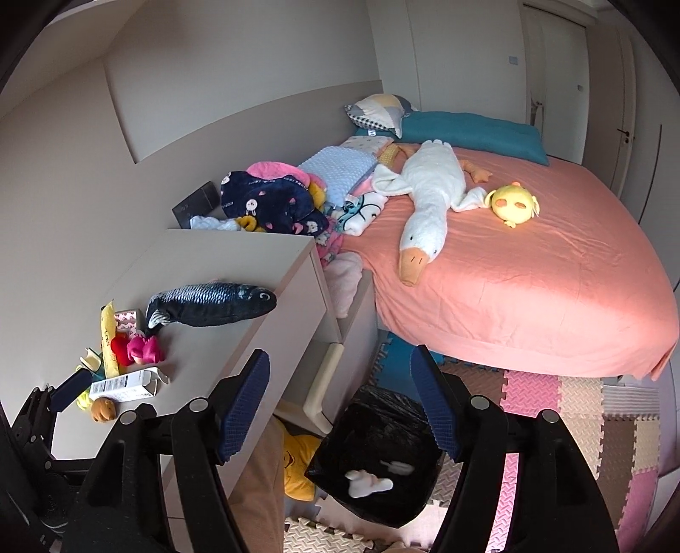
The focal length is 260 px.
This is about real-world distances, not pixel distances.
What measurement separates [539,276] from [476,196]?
433mm

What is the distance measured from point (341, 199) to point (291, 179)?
0.777 feet

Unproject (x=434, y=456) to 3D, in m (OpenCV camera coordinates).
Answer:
(0.311, 0.555, 0.681)

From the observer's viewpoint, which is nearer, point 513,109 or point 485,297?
point 485,297

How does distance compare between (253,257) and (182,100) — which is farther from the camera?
(182,100)

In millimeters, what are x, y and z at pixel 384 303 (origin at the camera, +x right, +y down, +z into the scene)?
(153, 61, 888)

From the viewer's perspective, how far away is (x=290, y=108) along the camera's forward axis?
3.278 ft

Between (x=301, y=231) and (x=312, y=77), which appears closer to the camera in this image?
(x=301, y=231)

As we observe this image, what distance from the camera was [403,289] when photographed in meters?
0.81

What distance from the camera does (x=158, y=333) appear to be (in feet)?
1.10

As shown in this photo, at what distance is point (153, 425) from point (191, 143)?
83.2cm

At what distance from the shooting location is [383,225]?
0.90 meters

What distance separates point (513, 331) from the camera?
73.3cm

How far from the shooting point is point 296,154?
1130mm

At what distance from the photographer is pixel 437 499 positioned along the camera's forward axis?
0.60 m

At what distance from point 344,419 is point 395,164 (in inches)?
49.12

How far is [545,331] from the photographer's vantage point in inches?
26.32
